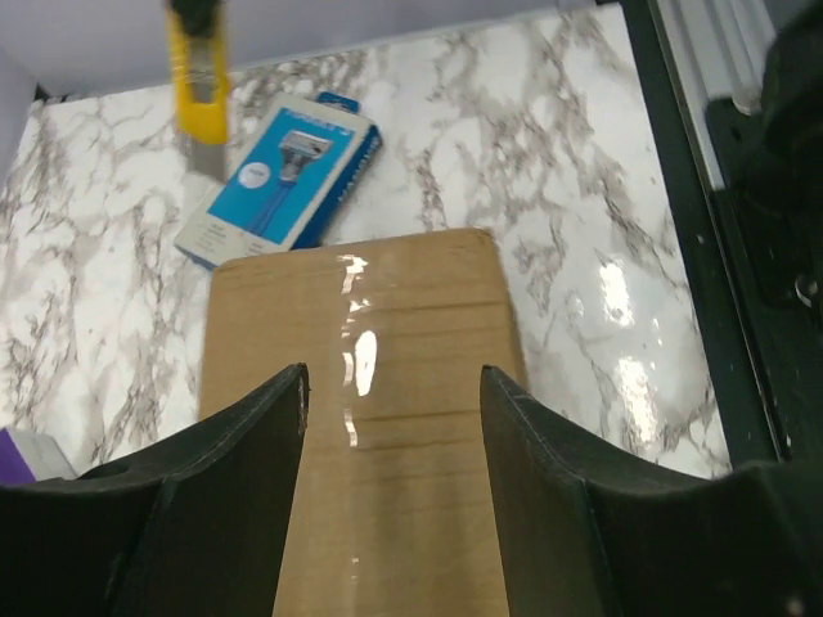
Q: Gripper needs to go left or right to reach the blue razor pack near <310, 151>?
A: left
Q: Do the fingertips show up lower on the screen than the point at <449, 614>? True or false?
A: false
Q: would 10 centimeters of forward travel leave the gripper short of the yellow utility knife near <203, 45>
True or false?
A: true
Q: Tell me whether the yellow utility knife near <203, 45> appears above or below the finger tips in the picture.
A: above
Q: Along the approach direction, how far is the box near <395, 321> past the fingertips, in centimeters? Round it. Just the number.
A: 6
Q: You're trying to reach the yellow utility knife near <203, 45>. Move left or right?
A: left
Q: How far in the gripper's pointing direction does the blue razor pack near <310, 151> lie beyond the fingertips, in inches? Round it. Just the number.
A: 14
